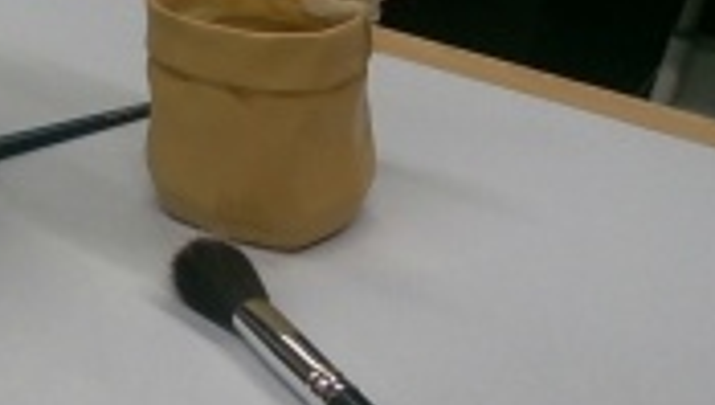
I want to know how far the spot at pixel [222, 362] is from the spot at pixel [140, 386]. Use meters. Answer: I get 0.026 m.
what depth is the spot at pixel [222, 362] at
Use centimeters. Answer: About 25.8 cm.
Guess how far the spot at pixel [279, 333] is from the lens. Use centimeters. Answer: About 25.3 cm from the camera.
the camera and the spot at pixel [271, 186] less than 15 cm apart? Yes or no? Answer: no
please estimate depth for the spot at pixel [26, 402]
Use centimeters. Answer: Roughly 23.3 cm.
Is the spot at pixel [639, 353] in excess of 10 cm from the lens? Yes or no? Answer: yes
